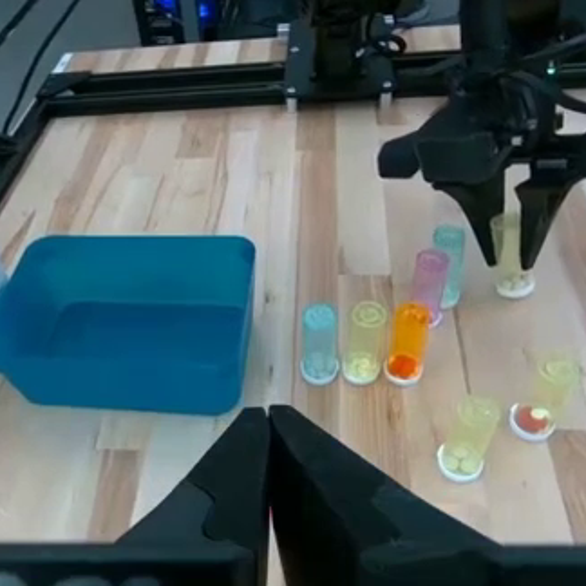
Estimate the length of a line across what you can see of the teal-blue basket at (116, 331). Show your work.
Physical span ~ 13.4 cm
Edges: (110, 408), (121, 237)
Span in the image = sqrt((121 - 110)**2 + (408 - 237)**2) = 171 px
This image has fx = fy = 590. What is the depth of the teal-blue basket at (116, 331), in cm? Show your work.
Depth = focal length * physical span / span in the image = 590 * 13.4 / 171 = 46.2 cm
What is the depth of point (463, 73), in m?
0.379
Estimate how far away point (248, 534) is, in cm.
6.2
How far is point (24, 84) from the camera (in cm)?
280.4
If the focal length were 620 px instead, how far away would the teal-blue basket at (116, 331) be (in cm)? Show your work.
Depth = focal length * physical span / span in the image = 620 * 13.4 / 171 = 48.6 cm
